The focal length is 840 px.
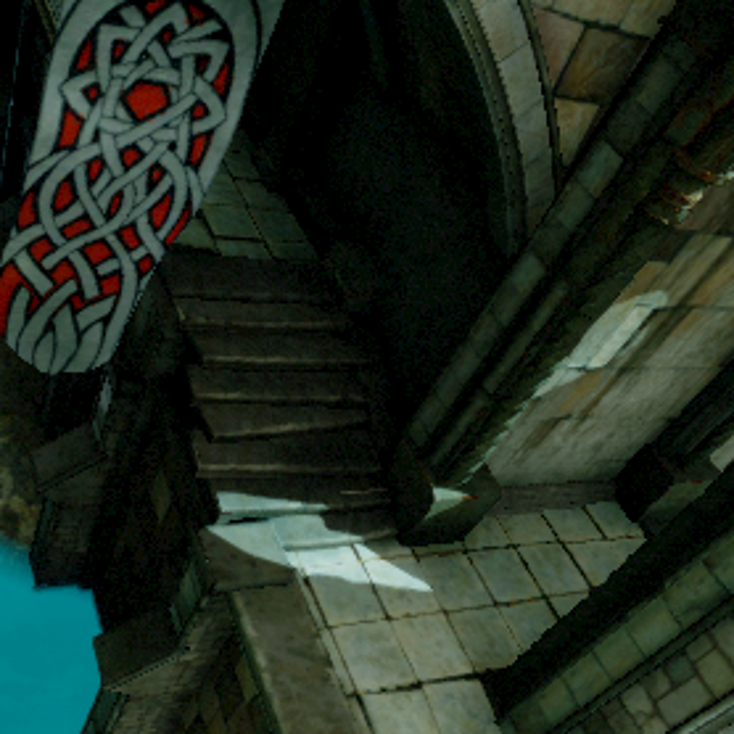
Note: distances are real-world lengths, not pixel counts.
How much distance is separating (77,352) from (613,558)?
7.68 m

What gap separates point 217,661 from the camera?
10009mm

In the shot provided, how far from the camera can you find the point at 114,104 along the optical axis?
6433 mm

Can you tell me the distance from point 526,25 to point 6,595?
11.3 meters

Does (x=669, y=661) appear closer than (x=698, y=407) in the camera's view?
Yes

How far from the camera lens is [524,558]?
443 inches

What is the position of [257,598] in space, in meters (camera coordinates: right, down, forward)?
(-1.22, 2.54, 8.90)

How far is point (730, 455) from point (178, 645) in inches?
360

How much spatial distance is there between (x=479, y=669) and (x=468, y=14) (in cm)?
659

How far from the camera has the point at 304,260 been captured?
1232 cm

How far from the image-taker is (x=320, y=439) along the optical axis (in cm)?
1065

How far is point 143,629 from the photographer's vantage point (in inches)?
380

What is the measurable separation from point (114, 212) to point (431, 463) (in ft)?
16.0

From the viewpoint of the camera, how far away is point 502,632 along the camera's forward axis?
33.3 ft

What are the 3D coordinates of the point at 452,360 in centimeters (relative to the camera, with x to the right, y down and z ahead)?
(88, -1, 993)

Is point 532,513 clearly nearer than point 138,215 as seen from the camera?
No

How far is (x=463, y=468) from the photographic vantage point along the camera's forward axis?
1003 centimetres

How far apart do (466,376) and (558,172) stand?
7.38 ft

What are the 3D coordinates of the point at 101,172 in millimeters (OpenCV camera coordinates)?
(-2187, -1550, 6818)

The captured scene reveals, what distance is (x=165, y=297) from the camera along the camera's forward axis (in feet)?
34.4

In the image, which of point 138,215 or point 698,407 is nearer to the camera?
point 138,215
